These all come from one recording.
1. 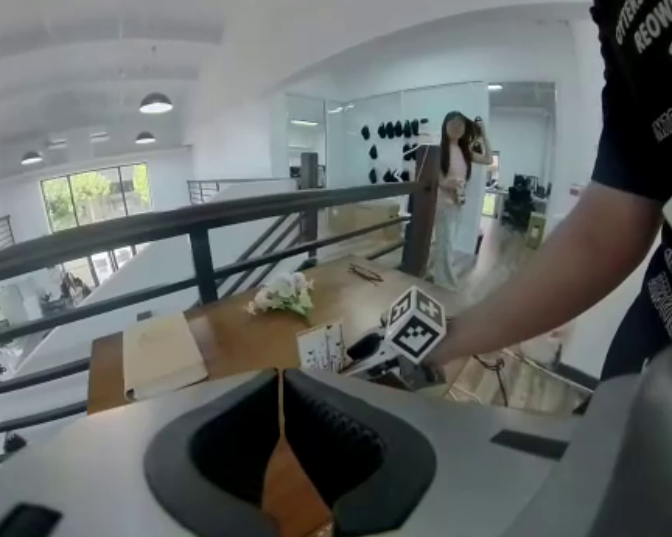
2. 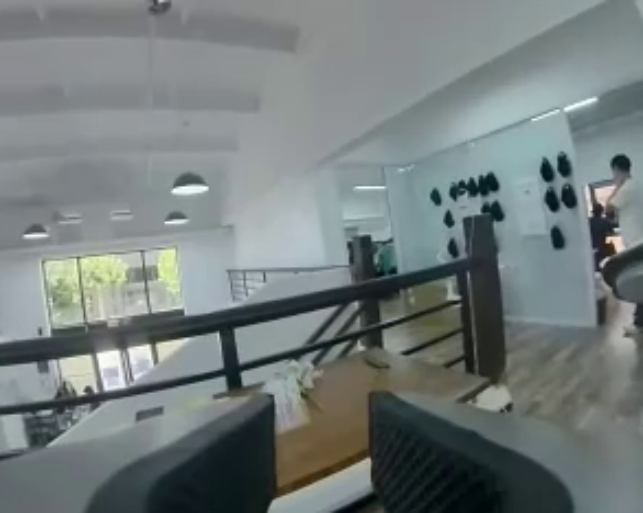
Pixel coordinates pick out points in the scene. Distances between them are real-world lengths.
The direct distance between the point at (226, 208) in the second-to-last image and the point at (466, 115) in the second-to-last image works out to 11.8 feet.
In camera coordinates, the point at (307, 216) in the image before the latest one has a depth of 9.0 feet.
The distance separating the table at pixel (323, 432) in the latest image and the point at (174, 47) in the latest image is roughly 13.5 feet.
